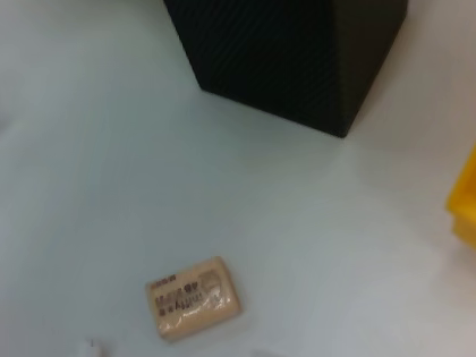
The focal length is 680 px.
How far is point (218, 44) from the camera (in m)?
0.266
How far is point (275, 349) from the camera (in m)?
0.253
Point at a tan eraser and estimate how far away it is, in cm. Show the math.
Position in the image: (194, 298)
Edge pixels: (154, 315), (233, 283)
Apparent size = √((233 − 154)² + (315 − 283)²) = 85 px
Physical size ≈ 3.2 cm
Depth = focal length × physical size ÷ apparent size = 680 × 3.2 ÷ 85 = 25.6 cm
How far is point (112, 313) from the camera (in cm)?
27.2
